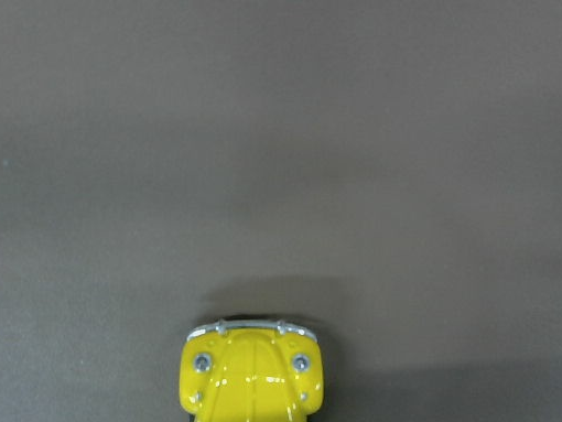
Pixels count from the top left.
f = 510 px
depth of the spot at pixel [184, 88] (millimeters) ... 138
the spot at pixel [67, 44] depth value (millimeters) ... 131
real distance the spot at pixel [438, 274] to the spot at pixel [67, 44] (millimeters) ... 131
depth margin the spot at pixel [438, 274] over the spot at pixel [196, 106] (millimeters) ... 31
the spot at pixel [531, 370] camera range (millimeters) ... 195
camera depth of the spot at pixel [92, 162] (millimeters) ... 147
